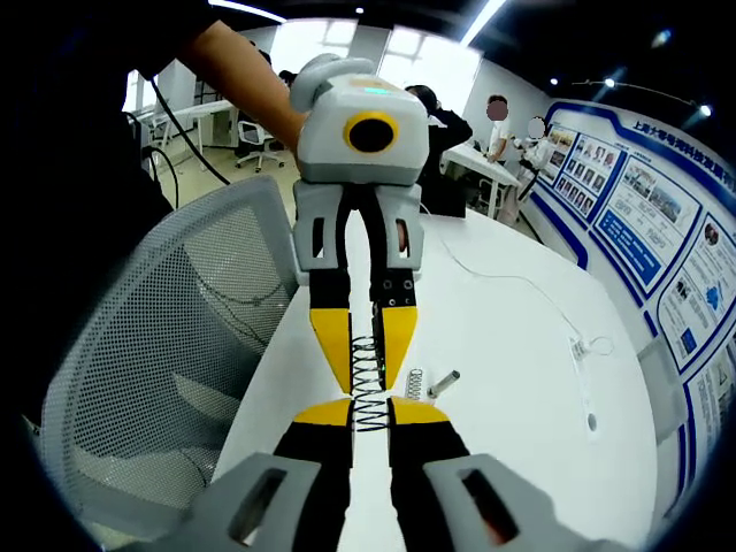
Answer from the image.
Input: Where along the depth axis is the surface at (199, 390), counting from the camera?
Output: It's 20.7 centimeters away.
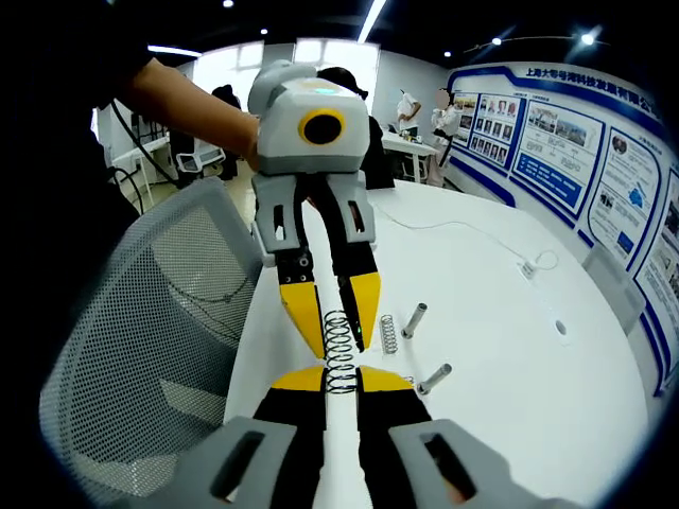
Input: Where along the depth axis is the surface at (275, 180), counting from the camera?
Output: It's 14.4 centimeters away.
